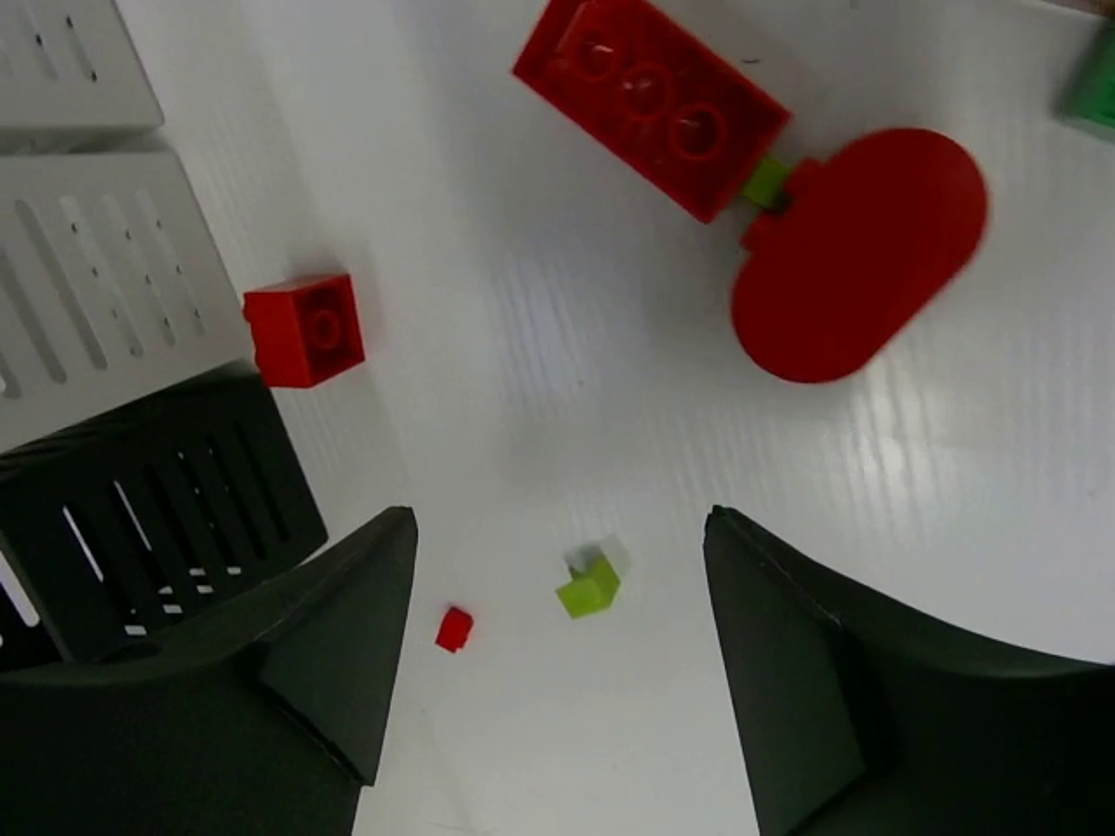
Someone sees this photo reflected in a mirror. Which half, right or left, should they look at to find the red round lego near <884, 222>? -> Left.
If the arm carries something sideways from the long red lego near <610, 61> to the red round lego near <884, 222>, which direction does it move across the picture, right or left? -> Right.
